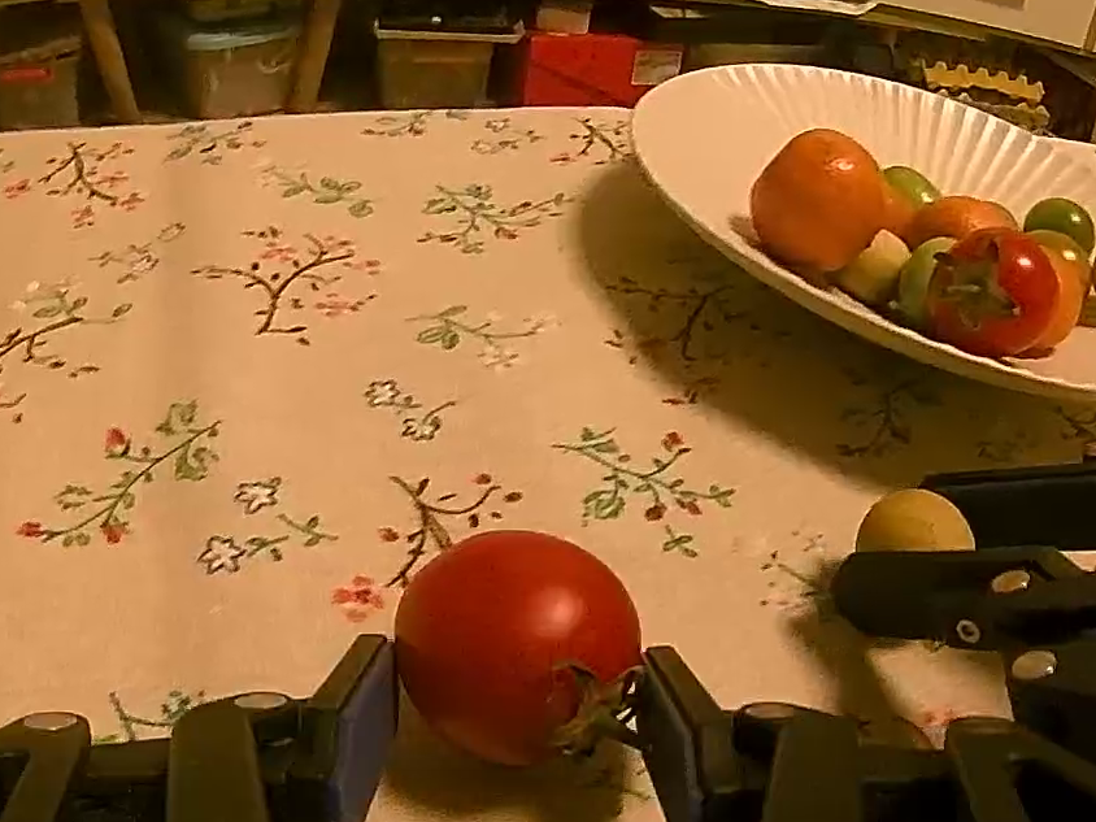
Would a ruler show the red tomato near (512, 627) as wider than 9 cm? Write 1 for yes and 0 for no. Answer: 0
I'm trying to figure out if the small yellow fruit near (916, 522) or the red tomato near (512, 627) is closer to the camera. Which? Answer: the red tomato
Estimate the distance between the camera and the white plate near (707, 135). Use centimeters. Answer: roughly 32.1 cm
